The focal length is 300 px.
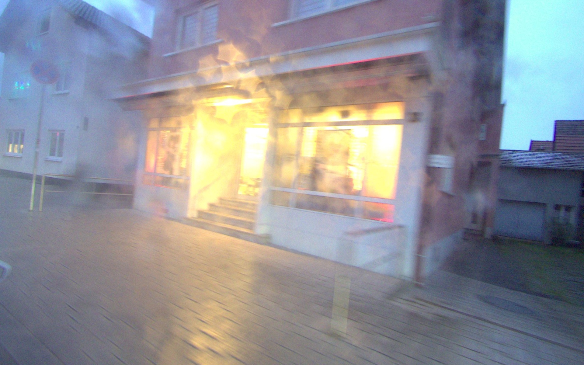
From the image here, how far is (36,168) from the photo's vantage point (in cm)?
1359

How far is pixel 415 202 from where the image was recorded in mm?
4965

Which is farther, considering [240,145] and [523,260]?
[523,260]

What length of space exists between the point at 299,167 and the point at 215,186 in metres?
3.07

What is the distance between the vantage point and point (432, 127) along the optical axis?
17.4 feet

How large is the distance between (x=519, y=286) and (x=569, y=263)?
592 cm

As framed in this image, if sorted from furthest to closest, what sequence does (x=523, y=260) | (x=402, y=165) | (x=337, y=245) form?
(x=523, y=260)
(x=337, y=245)
(x=402, y=165)

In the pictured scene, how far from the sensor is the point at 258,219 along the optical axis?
21.1 ft

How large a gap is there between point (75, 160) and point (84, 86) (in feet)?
9.44

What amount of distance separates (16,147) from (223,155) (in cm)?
1389

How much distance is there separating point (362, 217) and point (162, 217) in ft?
19.2

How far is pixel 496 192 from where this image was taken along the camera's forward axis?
15437mm

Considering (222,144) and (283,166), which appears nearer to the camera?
(283,166)

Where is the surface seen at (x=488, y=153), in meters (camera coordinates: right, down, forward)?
(10.27, -1.87, 15.83)

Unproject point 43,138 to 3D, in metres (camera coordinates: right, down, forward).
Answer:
(-11.27, -2.25, 13.52)

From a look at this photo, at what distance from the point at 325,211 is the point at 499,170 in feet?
45.7

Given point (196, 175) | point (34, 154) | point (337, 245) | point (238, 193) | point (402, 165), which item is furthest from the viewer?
point (34, 154)

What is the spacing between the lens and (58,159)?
503 inches

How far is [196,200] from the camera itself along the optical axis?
786cm

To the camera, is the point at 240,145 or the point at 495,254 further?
the point at 495,254

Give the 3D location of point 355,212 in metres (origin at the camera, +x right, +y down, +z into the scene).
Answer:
(1.15, 0.39, 5.58)

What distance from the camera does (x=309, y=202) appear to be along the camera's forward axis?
242 inches

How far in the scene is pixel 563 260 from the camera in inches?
448
